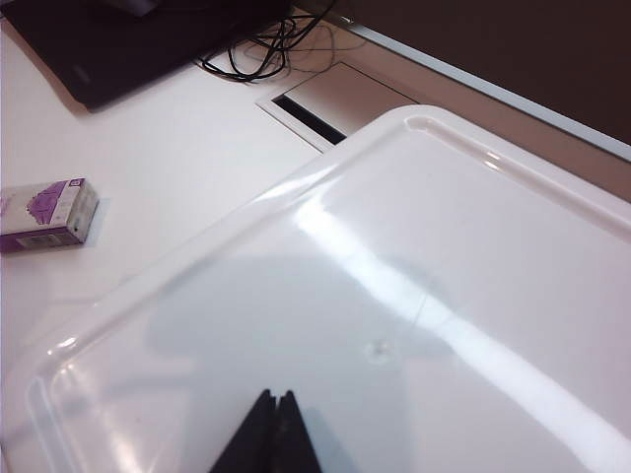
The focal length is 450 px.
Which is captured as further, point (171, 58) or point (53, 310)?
point (171, 58)

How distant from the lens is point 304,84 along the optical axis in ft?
1.530

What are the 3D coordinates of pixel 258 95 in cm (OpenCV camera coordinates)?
(-6.5, -14.5, 46.5)

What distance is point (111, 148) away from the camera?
0.440 metres

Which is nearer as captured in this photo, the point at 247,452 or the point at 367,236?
the point at 247,452

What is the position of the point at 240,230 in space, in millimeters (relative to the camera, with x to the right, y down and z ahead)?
(-26, -2, 141)

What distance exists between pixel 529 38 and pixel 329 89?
189 mm

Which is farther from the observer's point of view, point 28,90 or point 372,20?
point 28,90

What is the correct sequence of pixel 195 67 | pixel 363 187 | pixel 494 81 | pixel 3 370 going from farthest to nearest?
1. pixel 195 67
2. pixel 494 81
3. pixel 3 370
4. pixel 363 187

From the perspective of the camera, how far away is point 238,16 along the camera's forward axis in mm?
535

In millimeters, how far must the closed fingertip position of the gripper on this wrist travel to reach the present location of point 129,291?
61

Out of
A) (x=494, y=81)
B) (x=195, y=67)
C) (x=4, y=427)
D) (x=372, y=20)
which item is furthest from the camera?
(x=195, y=67)

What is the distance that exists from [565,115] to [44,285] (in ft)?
1.400

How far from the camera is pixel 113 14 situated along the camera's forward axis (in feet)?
1.880

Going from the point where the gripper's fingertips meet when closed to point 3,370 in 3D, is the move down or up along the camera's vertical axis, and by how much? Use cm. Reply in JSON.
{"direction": "down", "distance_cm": 5.3}

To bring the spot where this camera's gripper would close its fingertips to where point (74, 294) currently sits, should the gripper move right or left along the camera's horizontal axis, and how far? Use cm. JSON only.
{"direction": "left", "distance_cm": 17.4}

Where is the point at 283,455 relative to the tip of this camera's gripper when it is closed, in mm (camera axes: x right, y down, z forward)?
(2, 1, -17)

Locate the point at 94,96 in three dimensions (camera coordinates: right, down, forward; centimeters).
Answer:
(-23.9, -14.7, 47.5)

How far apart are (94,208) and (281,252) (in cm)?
30.6

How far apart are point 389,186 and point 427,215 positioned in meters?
0.016

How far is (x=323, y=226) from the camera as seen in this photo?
0.141m

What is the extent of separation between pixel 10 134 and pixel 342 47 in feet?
1.211

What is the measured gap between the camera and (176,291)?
0.129 meters

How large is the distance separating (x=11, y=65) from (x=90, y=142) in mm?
247

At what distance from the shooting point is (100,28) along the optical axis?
0.554m

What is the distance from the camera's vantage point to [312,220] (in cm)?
14.3

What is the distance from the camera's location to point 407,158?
0.155m
